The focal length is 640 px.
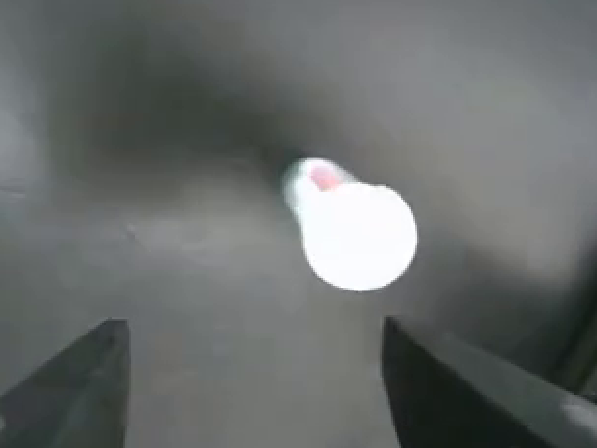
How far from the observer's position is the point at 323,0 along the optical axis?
0.673 feet

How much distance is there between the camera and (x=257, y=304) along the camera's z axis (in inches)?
8.97

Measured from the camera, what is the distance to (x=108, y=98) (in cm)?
20.2

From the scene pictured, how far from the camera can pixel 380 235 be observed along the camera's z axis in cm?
15.7

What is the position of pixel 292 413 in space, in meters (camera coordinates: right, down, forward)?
(-0.003, 0.072, 0.241)

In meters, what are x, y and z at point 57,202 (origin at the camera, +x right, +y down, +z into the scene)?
(-0.082, -0.007, 0.208)

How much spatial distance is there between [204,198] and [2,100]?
0.074 m

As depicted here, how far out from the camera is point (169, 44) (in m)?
0.201

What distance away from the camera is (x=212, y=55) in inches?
8.04

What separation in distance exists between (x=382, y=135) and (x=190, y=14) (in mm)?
74

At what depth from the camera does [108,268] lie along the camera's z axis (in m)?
0.217

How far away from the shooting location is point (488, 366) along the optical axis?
0.088 m

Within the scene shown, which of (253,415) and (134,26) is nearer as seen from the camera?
(134,26)

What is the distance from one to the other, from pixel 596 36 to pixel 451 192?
2.62 inches

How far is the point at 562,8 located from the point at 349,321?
0.407ft

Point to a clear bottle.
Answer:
[355,233]

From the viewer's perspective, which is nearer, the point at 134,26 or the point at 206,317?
the point at 134,26
